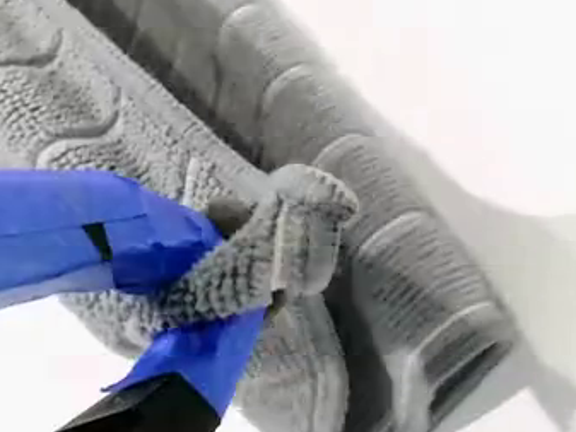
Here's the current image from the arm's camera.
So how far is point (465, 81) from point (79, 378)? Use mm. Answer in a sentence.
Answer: Point (465, 81) and point (79, 378) sit about 242 mm from each other.
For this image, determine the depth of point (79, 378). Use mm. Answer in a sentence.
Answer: The distance between the lens and point (79, 378) is 344 mm.
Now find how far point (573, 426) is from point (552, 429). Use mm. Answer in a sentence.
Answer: Point (573, 426) lies at a distance from point (552, 429) of about 5 mm.
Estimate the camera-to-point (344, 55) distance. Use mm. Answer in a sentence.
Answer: Point (344, 55) has a depth from the camera of 188 mm.
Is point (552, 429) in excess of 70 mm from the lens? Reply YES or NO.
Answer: YES
